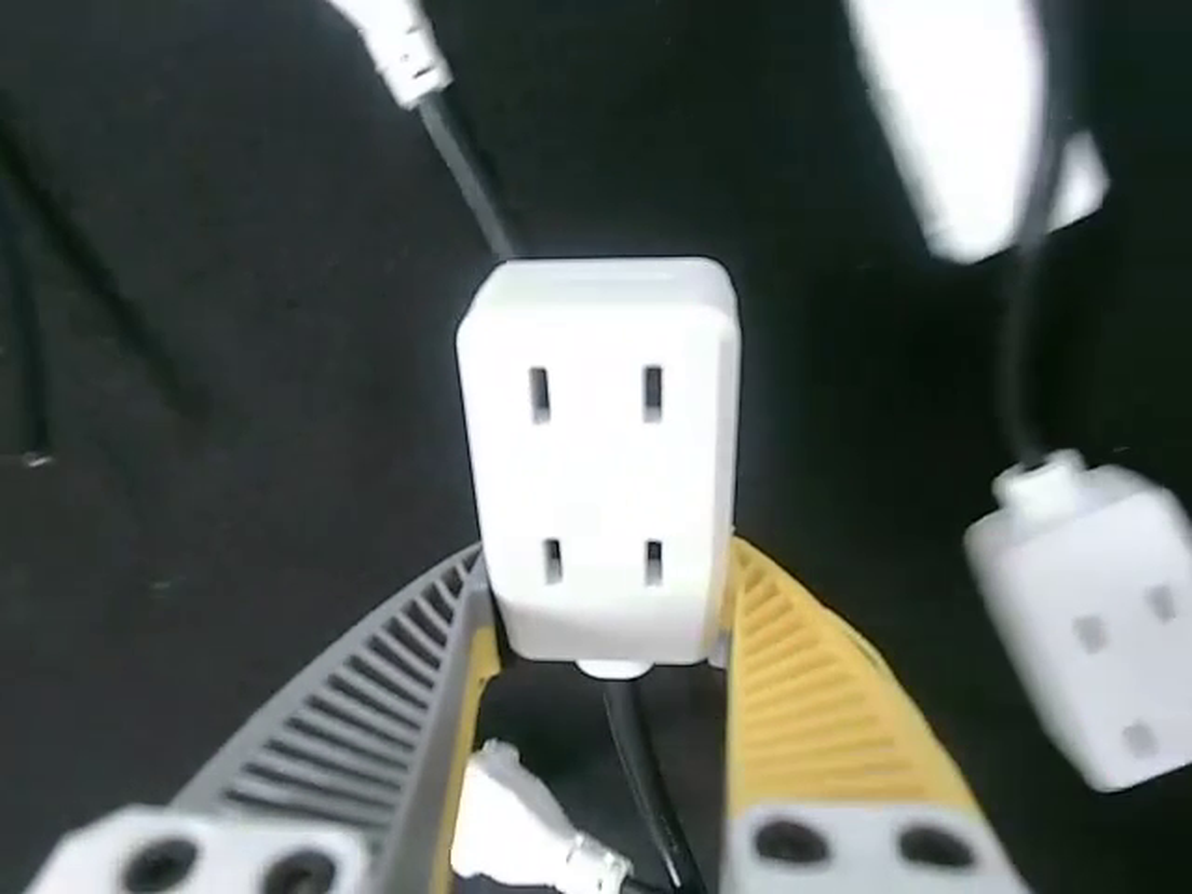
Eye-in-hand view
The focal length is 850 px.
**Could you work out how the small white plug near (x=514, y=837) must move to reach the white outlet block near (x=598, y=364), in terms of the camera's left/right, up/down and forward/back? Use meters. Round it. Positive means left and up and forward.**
(-0.01, +0.09, -0.06)

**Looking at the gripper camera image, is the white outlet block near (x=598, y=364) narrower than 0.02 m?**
No.

